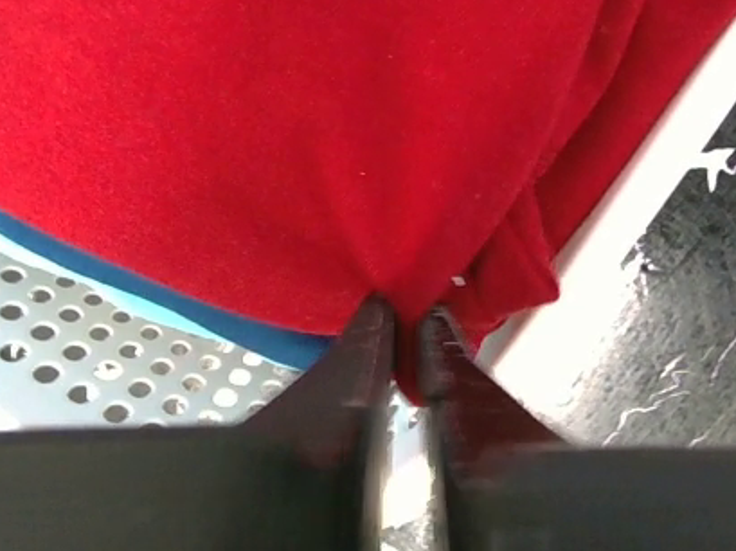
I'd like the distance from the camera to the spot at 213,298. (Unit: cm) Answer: I'd say 15.0 cm.
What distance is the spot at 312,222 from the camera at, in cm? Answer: Estimated at 13.7 cm.
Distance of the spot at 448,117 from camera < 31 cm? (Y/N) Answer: Y
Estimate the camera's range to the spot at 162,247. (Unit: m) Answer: Close to 0.146 m.
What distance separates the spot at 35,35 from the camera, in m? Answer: About 0.137 m.
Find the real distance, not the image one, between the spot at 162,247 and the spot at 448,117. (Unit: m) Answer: It's about 0.064 m.
